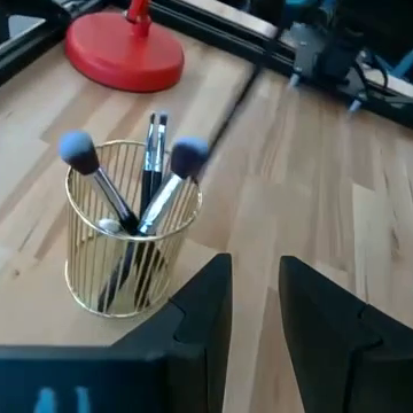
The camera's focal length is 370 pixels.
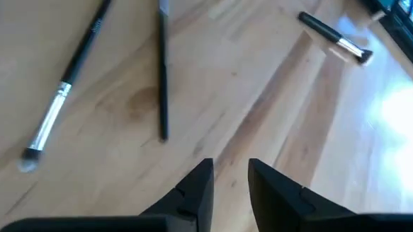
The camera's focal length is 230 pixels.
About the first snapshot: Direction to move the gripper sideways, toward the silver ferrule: left.
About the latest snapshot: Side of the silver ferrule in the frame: left.
